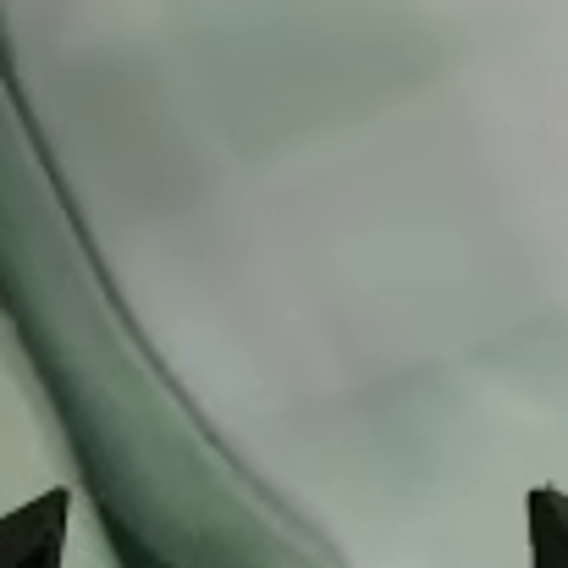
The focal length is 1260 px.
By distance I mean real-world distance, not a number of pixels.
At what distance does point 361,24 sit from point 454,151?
0.090 ft

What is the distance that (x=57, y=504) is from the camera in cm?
18.8

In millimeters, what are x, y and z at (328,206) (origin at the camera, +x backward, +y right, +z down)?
(-226, 8, -14)

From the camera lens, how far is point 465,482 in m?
0.226

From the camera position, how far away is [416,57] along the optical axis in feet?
0.704

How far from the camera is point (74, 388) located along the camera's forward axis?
25.9 centimetres

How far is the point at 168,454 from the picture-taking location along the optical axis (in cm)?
25.2

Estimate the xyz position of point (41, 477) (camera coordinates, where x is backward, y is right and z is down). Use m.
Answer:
(-0.265, -0.051, 0.040)

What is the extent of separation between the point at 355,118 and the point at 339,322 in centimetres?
3.7

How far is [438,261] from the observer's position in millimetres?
220

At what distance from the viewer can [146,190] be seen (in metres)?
0.241

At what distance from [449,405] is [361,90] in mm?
58

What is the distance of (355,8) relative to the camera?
217 millimetres

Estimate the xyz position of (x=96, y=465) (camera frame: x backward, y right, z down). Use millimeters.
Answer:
(-260, -39, 37)

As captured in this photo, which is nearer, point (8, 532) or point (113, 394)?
point (8, 532)

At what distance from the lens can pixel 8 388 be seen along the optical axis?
0.264 metres

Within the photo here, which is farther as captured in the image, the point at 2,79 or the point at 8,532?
the point at 2,79

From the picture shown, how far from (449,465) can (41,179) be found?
0.097 m

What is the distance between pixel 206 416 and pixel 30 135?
6.6 cm

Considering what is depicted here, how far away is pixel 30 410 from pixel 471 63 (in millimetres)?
118
